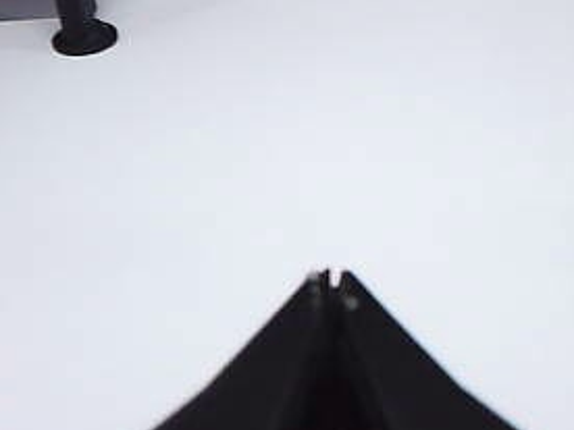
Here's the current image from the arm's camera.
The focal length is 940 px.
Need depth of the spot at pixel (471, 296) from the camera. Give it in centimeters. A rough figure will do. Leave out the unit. 28
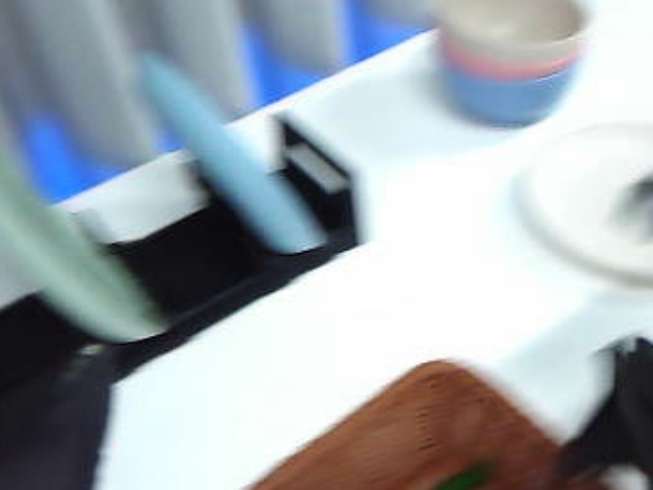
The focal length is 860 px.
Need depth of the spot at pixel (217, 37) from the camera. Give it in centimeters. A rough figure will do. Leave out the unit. 83
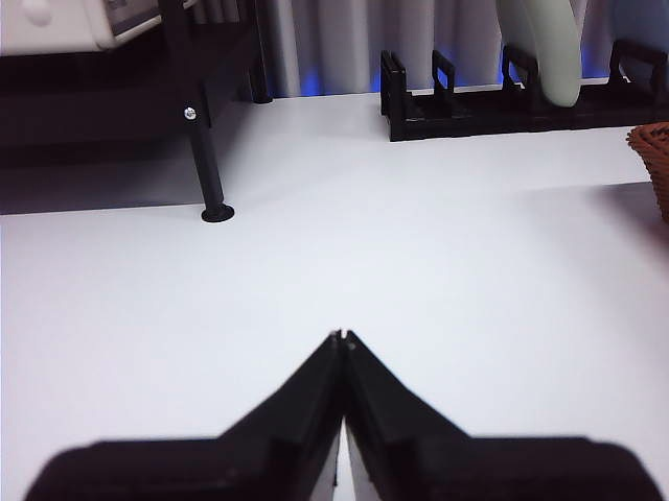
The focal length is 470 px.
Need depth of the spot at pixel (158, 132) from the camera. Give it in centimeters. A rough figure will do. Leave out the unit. 36
